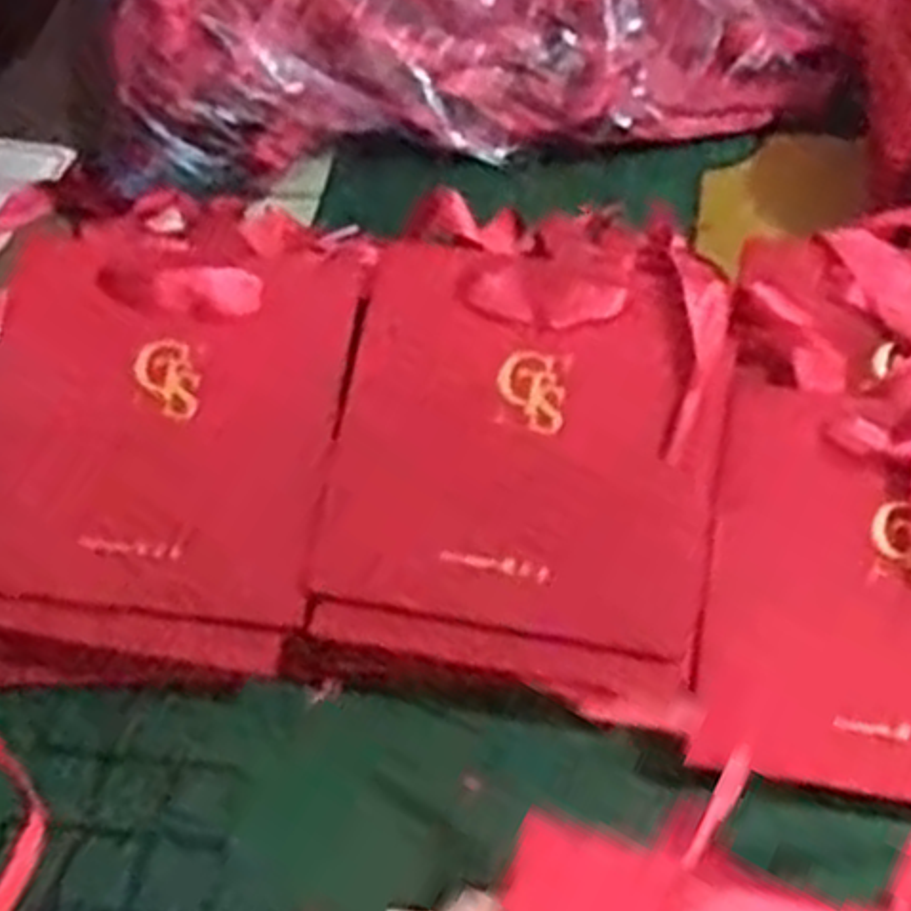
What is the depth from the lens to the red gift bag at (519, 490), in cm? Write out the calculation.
Edge pixels: (585, 214), (493, 677)
Actual span across the line of sight ≈ 18.3 cm
Span in pixels = √((585 − 493)² + (677 − 214)²) = 472 px
Focal length ≈ 1390 px
Depth = focal length × actual span ÷ span in pixels = 1390 × 18.3 ÷ 472 = 53.9 cm
